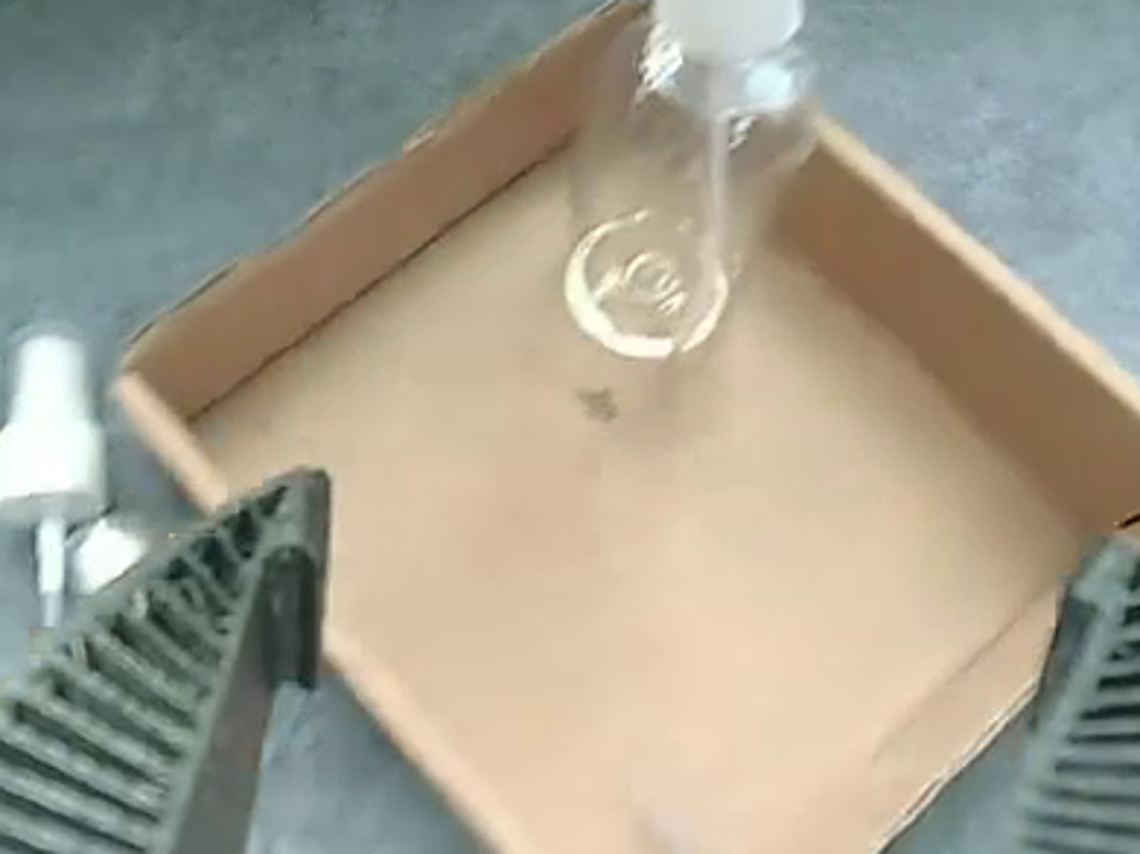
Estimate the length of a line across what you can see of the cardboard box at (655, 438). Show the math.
True size ≈ 16.0 cm
Endpoints: (399, 156), (956, 768)
Size in pixels = √((956 − 399)² + (768 − 156)²) = 828 px
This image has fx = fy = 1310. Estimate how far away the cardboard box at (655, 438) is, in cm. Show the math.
Depth = focal length × true size ÷ size in pixels = 1310 × 16.0 ÷ 828 = 25.3 cm
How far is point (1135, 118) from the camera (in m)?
0.341
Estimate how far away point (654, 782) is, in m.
0.265
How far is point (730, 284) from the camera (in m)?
0.317
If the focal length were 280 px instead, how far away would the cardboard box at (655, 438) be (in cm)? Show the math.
Depth = focal length × true size ÷ size in pixels = 280 × 16.0 ÷ 828 = 5.4 cm
